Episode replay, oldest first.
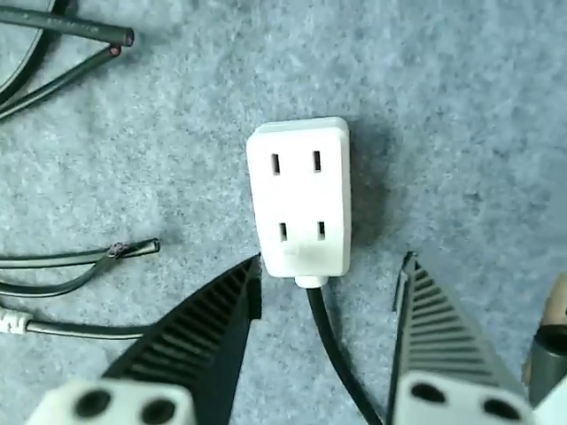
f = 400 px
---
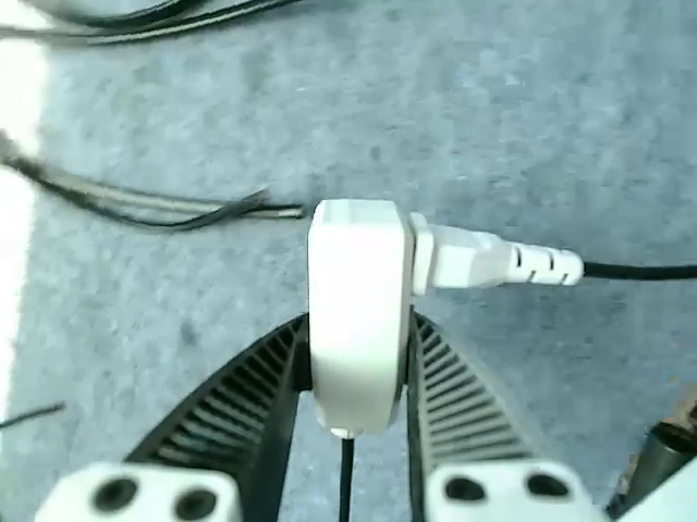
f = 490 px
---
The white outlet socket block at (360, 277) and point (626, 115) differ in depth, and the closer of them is the white outlet socket block at (360, 277).
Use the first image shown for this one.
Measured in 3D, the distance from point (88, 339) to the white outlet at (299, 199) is 135mm.
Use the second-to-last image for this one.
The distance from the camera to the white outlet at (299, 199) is 122mm.
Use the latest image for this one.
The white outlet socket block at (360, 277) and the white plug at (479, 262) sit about 31mm from each other.
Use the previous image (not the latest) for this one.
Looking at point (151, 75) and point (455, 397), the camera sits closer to point (455, 397).
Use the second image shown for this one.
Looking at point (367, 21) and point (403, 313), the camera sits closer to point (403, 313).
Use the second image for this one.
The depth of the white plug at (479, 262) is 120mm.
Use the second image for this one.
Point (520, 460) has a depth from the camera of 80mm.
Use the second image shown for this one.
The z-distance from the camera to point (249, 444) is 87mm.
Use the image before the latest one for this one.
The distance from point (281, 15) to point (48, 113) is 96mm.
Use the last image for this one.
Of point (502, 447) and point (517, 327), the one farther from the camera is point (517, 327).
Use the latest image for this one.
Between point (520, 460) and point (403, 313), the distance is 42mm.
